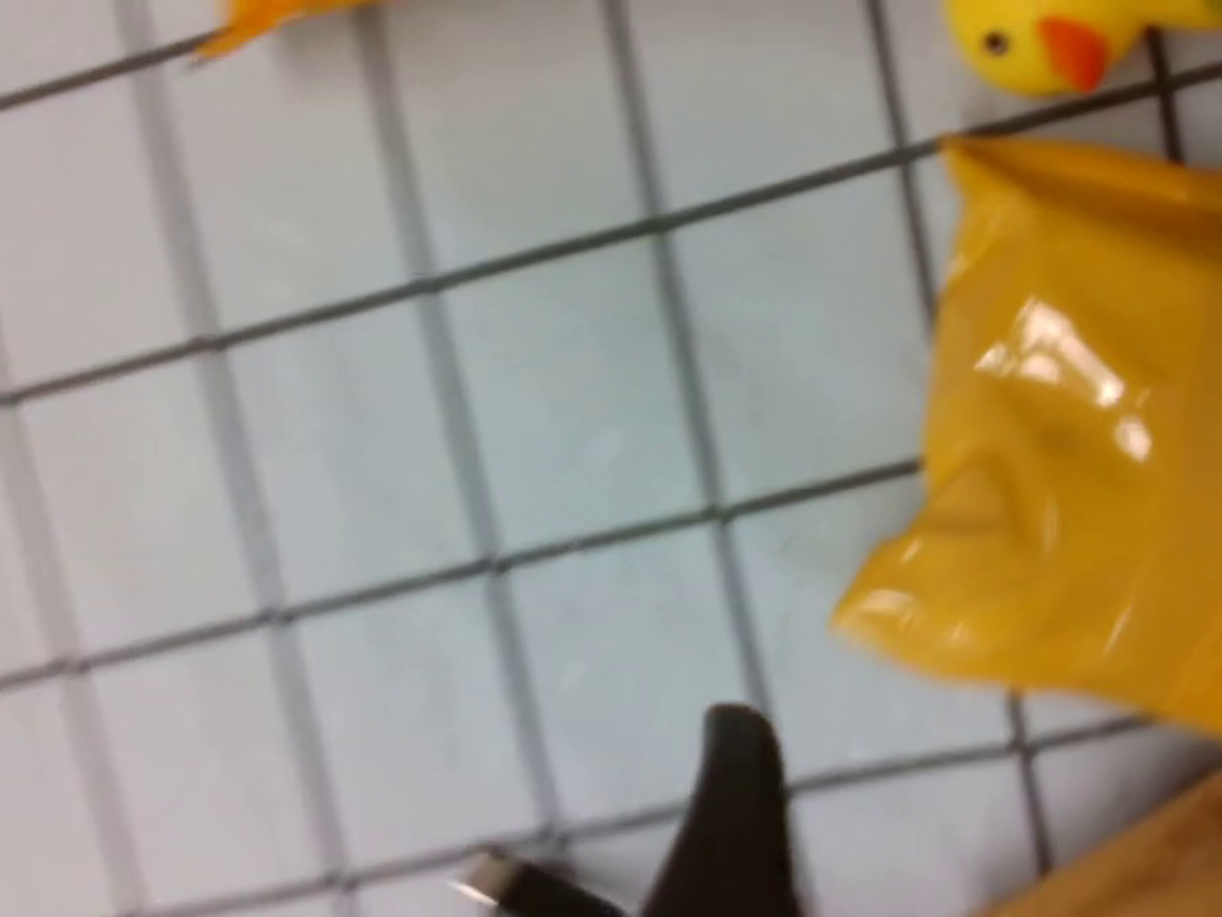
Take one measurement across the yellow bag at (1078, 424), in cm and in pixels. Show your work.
True span ~ 8.4 cm
Edges: (1024, 689), (1133, 157)
Apparent span = sqrt((1133 - 1024)**2 + (689 - 157)**2) = 543 px
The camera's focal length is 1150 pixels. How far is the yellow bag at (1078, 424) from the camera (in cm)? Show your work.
Depth = focal length * true span / apparent span = 1150 * 8.4 / 543 = 17.8 cm
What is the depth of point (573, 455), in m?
0.202
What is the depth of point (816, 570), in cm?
19.9
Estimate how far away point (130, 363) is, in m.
0.209
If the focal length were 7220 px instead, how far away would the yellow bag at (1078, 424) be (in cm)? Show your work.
Depth = focal length * true span / apparent span = 7220 * 8.4 / 543 = 111.7 cm
